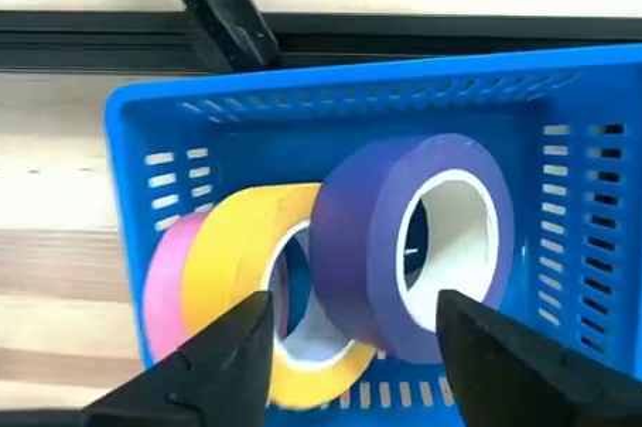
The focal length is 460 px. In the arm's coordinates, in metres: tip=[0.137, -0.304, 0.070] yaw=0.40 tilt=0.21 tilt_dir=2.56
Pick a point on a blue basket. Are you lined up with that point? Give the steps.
Blue basket: pixel (395, 72)
Spot straight below the gripper: (362, 306)
Offset right in the image ≈ 0.006 m
Offset up in the image ≈ 0.056 m
Image right, in the arm's axes = (cos(yaw), sin(yaw)) = (cos(0.40), sin(0.40)) = (0.921, 0.389)
Image up, in the arm's axes = (-sin(yaw), cos(yaw)) = (-0.389, 0.921)
Move = offset right * image right + offset up * image up = 0.006 * (0.921, 0.389) + 0.056 * (-0.389, 0.921) = (-0.016, 0.054) m
Target = tip + move = (0.137, -0.304) + (-0.016, 0.054) = (0.121, -0.250) m
Distance to move = sqrt((-0.016)^2 + 0.054^2) = 0.056 m
Lined up (within 0.02 m)? 0.056 >= 0.02, so no
